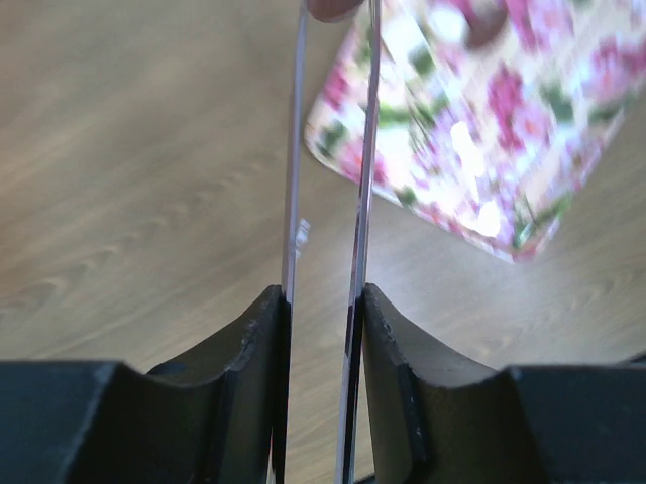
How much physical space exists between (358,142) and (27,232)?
0.298 m

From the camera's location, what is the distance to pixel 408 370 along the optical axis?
71 mm

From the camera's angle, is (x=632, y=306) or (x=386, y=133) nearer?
(x=386, y=133)

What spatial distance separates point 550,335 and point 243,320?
334mm

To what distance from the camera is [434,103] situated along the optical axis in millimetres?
315

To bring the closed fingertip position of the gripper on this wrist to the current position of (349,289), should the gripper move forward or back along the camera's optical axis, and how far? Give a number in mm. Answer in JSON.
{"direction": "forward", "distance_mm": 196}

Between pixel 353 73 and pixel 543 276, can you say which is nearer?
pixel 353 73

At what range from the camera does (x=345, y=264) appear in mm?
342

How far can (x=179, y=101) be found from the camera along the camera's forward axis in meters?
0.323

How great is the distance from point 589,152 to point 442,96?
126 mm

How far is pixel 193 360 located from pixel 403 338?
0.046m

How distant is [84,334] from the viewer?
0.356 m

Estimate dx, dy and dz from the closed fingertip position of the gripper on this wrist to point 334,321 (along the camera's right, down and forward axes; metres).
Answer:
(0.009, 0.050, 0.201)

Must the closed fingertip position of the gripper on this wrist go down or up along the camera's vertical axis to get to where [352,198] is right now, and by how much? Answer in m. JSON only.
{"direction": "up", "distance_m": 0.057}

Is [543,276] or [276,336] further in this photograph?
[543,276]

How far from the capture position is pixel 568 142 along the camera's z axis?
319 millimetres

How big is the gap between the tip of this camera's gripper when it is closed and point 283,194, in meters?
0.197

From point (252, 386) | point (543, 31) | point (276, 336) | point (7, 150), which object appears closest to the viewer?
point (252, 386)

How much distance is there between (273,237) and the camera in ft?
1.113

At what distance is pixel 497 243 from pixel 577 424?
0.324 meters

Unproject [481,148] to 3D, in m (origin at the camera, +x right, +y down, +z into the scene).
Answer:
(0.127, -0.079, 0.321)

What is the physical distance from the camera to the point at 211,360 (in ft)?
0.256

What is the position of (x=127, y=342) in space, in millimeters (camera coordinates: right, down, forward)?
(-181, 89, 357)

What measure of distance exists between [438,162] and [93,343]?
345 mm

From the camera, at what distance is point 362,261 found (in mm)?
340

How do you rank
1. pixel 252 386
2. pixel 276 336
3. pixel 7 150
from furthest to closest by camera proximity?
pixel 7 150 → pixel 276 336 → pixel 252 386

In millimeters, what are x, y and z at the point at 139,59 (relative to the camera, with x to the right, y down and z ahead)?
(-152, -151, 319)
